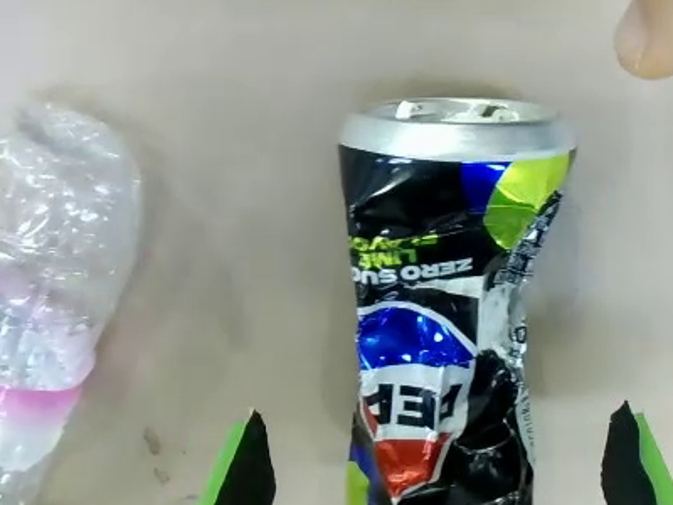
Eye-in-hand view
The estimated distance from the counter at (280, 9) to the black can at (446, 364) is 9.5 centimetres.
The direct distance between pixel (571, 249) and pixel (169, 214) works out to 11.0 centimetres.
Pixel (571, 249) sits 15.8 centimetres from the camera.
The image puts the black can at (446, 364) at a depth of 12.2 centimetres.
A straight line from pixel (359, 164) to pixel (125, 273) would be 7.4 centimetres long.
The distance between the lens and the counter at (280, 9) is 14.6 centimetres.
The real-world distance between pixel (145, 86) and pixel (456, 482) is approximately 12.6 centimetres.
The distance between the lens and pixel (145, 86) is 15.4 centimetres.
